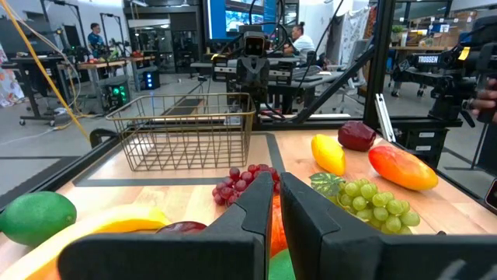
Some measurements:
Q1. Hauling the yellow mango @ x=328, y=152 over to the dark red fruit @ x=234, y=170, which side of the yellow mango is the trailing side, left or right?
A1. right

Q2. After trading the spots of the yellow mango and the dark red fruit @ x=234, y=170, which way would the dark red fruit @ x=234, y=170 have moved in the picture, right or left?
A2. right

